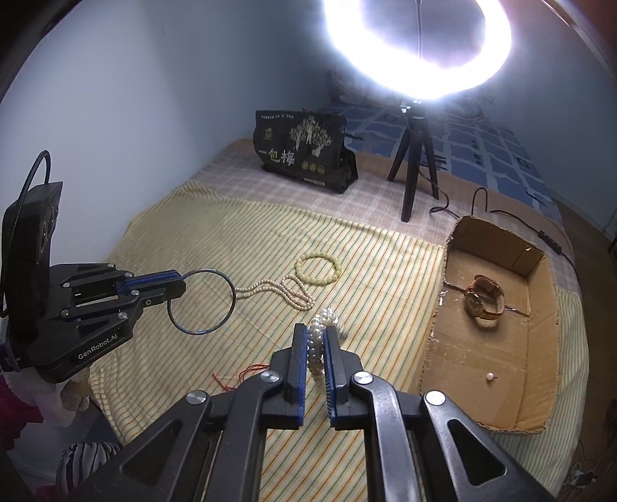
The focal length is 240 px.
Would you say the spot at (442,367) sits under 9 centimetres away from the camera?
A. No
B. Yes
A
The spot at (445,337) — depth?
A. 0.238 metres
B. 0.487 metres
A
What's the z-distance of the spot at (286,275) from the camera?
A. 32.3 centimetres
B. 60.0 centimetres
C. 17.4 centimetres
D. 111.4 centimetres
A
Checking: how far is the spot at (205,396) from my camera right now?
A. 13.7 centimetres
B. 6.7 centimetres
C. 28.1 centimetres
B
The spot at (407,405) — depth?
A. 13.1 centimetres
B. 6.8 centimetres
B
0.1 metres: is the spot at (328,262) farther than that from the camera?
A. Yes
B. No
A
